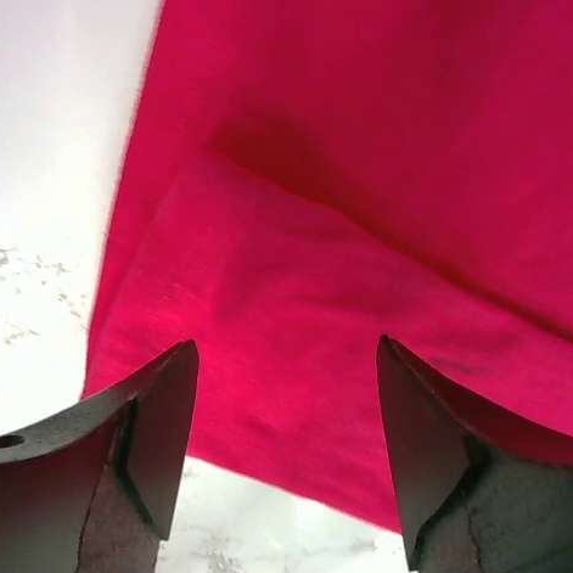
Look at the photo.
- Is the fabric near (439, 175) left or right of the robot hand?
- Right.
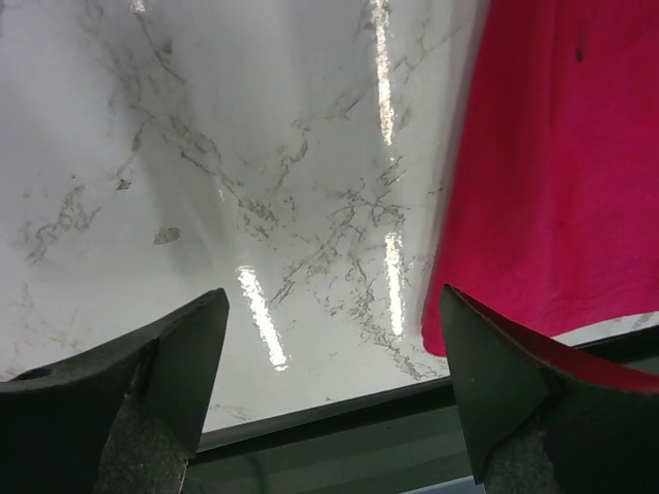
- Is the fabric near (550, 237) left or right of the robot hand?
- Right.
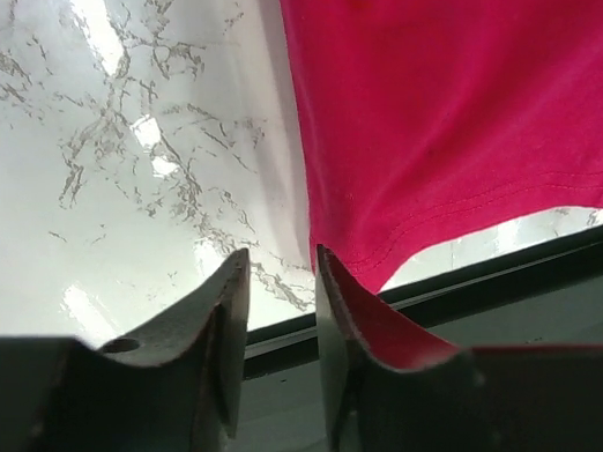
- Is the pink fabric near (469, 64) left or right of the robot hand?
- Right.
